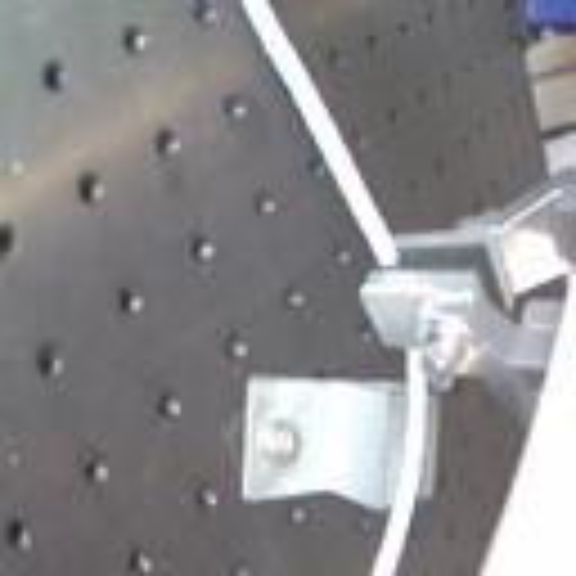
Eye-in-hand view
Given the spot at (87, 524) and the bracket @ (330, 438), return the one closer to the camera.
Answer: the spot at (87, 524)
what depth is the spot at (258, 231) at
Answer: approximately 14.8 cm
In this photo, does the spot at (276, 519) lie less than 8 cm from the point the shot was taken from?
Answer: nope
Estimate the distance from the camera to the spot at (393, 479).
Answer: approximately 14.3 cm
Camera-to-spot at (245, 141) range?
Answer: approximately 14.6 cm
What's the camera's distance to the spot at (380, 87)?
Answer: approximately 18.5 cm
